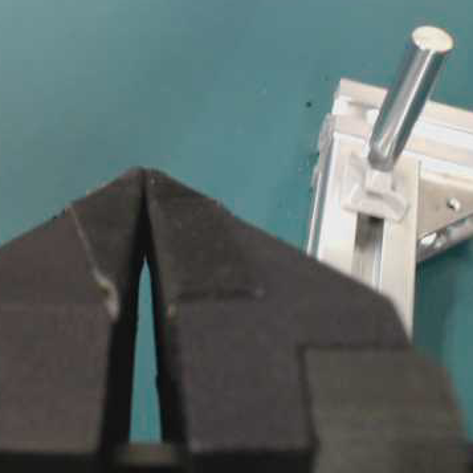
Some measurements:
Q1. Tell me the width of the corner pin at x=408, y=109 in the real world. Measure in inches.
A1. 0.4 inches.

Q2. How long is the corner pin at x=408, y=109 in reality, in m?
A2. 0.049 meters.

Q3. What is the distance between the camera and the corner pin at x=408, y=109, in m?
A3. 0.257 meters.

